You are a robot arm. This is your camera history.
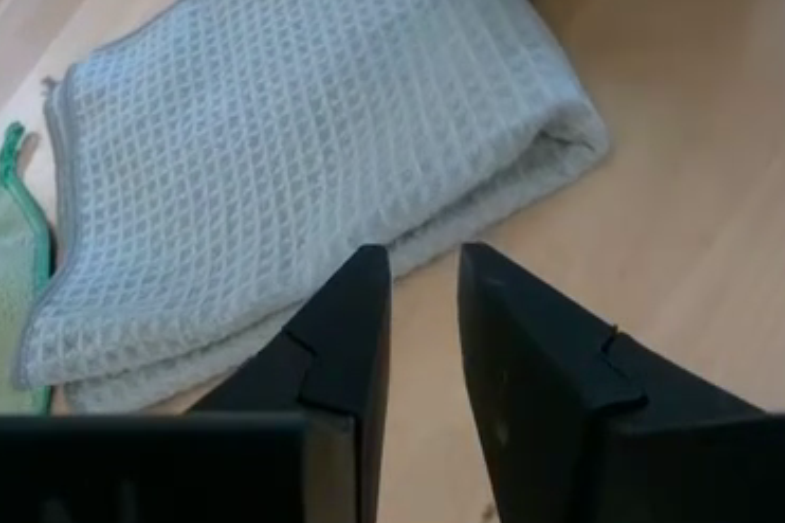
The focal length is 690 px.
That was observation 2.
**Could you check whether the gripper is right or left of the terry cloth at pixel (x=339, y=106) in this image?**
right

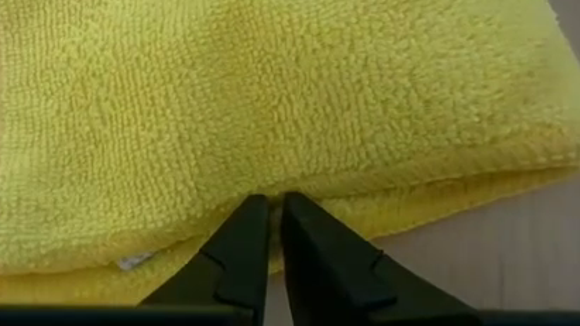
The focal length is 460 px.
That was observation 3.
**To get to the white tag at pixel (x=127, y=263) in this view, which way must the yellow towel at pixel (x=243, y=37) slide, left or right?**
left

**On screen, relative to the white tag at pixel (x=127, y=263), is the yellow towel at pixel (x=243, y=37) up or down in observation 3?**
up

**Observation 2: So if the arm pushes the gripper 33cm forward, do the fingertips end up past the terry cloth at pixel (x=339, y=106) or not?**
yes

